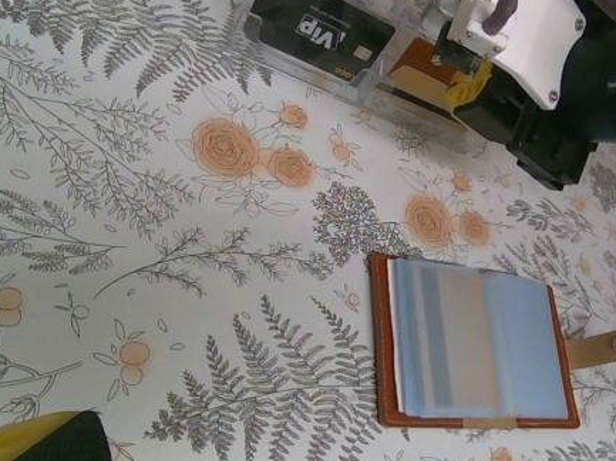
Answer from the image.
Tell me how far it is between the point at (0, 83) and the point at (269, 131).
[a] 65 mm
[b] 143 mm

b

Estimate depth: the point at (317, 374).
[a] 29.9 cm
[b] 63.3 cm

a

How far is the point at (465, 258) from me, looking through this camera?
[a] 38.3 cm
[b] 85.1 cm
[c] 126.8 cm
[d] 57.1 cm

a

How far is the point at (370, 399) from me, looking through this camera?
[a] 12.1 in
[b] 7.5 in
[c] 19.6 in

a

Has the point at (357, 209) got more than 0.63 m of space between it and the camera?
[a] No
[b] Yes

a

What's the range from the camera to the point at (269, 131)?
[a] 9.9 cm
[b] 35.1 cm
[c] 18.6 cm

b

